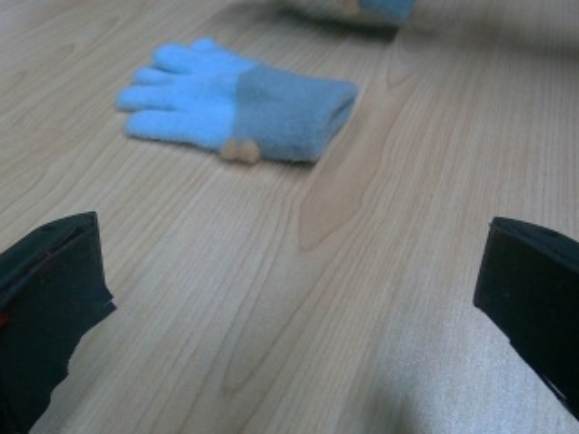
The range from the camera to the spot at pixel column 569, row 308 is 0.071 m.
The distance from the spot at pixel column 252, row 389 to the spot at pixel column 569, row 308 is 0.083 m.
Between the spot at pixel column 458, row 136 and the spot at pixel column 574, row 360, the one closer to the camera is the spot at pixel column 574, row 360.
The image puts the spot at pixel column 306, row 172 at a depth of 0.182 m.
The range from the camera to the spot at pixel column 203, row 266 is 0.146 m.
Of the spot at pixel column 252, row 389 and the spot at pixel column 462, row 165, the lower depth value goes to the spot at pixel column 252, row 389.
